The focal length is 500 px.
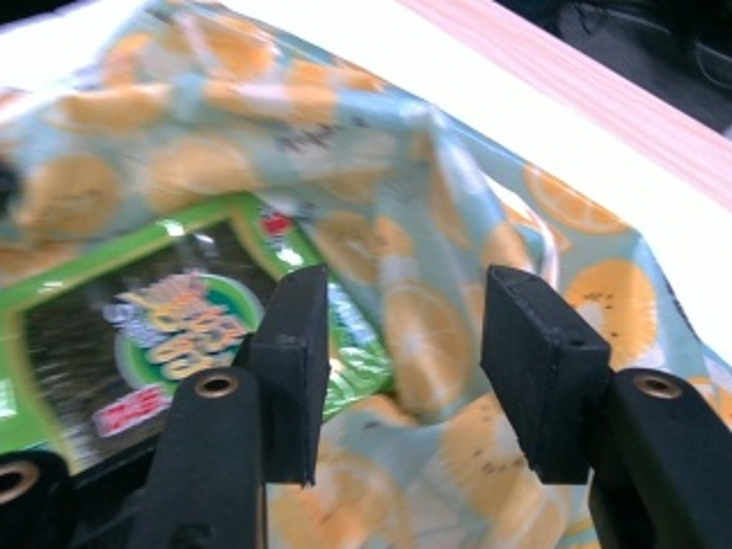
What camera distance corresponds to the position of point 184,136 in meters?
0.19

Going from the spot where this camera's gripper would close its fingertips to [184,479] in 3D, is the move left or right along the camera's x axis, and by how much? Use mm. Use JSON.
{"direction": "left", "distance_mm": 28}

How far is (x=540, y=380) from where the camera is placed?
7.5cm

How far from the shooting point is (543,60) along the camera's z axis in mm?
355

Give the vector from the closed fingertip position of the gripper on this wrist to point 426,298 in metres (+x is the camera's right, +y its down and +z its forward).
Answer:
(0.013, 0.002, 0.066)

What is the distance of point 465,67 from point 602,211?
0.17 metres

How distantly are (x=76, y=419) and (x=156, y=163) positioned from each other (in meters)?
0.10

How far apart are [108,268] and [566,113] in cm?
26.4

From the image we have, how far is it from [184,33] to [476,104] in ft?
0.55

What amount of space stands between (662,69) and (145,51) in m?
1.64

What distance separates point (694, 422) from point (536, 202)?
0.468ft

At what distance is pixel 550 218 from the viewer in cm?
19.3

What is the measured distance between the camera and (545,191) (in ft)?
0.63

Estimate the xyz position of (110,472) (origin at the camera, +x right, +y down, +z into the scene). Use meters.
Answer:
(-0.033, 0.025, 0.063)

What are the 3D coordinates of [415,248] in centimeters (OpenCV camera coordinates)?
(1.8, -1.0, 18.4)

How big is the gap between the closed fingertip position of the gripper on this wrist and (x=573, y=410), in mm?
46

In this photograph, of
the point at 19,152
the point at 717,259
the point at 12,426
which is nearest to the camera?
the point at 12,426

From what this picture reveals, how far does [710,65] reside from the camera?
1.49m

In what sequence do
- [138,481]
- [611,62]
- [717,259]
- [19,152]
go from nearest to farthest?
[138,481], [19,152], [717,259], [611,62]

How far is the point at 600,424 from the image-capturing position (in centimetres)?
7.2

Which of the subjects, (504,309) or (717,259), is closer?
(504,309)

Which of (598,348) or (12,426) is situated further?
(12,426)

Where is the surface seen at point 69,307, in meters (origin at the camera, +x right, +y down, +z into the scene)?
(-0.110, 0.012, 0.184)

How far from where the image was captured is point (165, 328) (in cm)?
18.4

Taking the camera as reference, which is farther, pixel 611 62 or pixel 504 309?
pixel 611 62

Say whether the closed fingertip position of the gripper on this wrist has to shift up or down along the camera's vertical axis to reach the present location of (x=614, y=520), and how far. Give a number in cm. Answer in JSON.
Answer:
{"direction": "down", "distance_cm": 2.6}

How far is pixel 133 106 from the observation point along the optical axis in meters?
0.18
